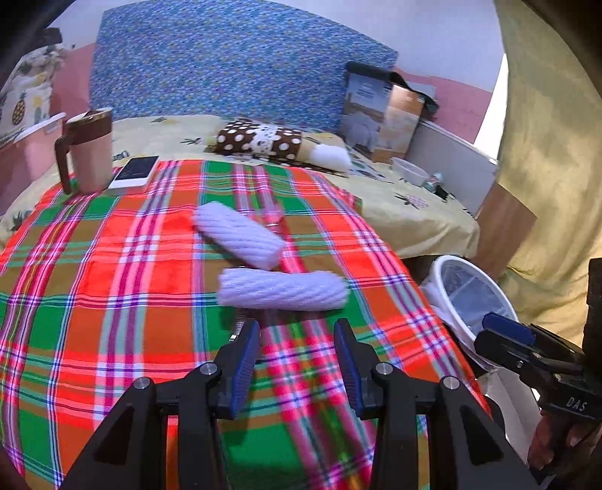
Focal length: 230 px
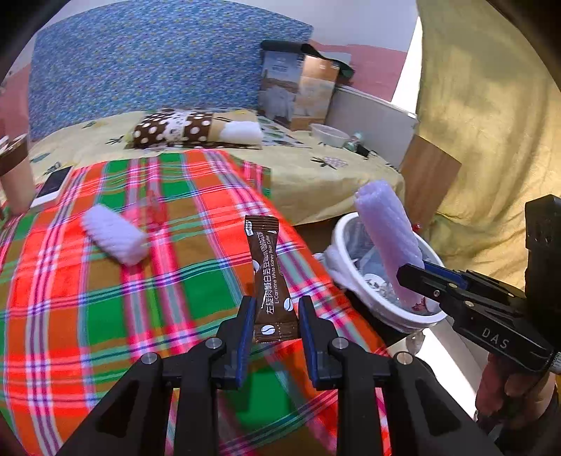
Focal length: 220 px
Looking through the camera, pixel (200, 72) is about 94 centimeters away.
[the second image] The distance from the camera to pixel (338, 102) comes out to 114 centimeters.
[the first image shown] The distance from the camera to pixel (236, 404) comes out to 7 centimeters.
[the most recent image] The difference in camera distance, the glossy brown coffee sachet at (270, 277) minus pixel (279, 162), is -55 centimeters.
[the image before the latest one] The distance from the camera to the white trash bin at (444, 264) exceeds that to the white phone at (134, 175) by 8 centimeters.
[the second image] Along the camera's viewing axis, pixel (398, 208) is 13 centimeters out.
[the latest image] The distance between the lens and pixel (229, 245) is 24 centimeters.
